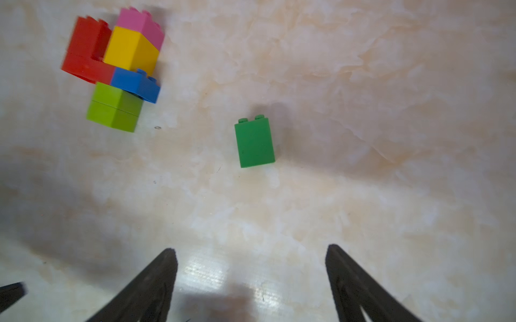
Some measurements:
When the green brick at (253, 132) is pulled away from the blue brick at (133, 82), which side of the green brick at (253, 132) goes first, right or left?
right
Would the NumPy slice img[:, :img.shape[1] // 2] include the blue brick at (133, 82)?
yes
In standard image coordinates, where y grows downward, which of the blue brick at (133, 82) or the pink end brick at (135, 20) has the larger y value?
the blue brick
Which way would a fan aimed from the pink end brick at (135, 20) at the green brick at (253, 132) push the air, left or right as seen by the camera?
right
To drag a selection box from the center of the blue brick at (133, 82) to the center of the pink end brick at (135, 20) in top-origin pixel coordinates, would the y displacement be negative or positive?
negative
